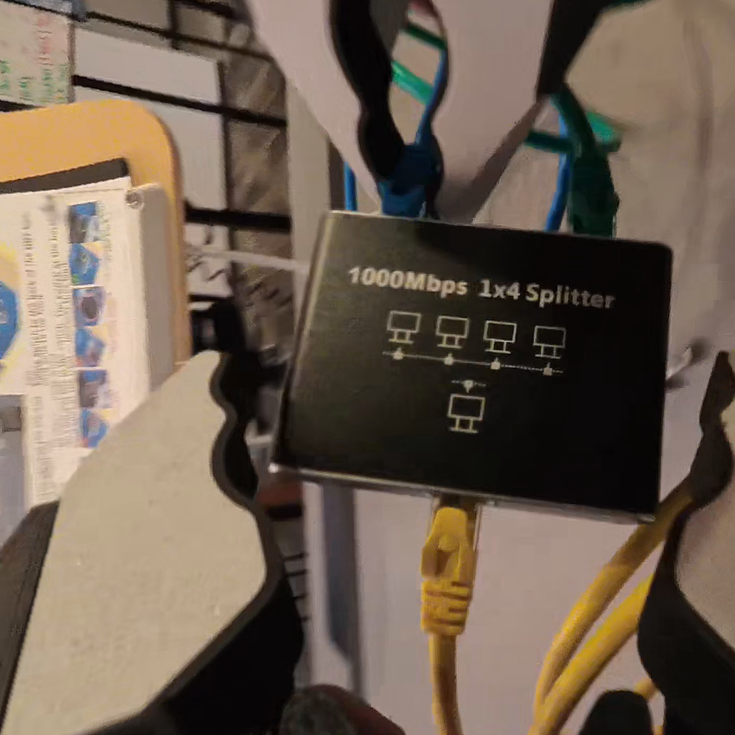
- Is the point at column 705, row 734 nearer to the camera than the point at column 433, row 149, or the other way round?
- The point at column 705, row 734.
- How far into the scene is the point at column 266, row 118, counting from the camera? Answer in inches.
- 65.4 inches.
- Check which of the point at column 447, row 597 and the point at column 67, row 667 is farther from the camera.
- The point at column 447, row 597.
- How far is the point at column 705, row 734 to the point at column 266, row 118? Answer in inches.
- 69.6 inches.
- What's the 3D distance the point at column 67, row 667 to the point at column 447, row 597? Answer in inches.
- 2.6 inches.
- Between the point at column 505, row 407 and the point at column 510, row 199, what's the distance? Answer in inches.
- 9.5 inches.
- From the camera's viewpoint, is the point at column 505, row 407 closer in than the point at column 510, row 199? True or false?
- True.
